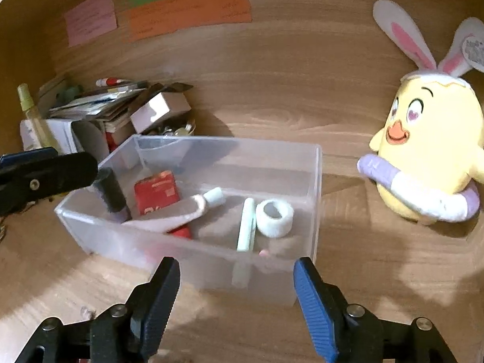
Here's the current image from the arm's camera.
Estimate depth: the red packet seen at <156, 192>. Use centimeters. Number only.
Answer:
30
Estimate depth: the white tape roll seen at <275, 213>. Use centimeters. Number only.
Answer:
26
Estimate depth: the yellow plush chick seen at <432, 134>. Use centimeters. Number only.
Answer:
17
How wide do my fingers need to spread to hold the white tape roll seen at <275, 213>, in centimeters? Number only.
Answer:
4
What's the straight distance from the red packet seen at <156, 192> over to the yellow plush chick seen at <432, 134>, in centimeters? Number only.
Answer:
32
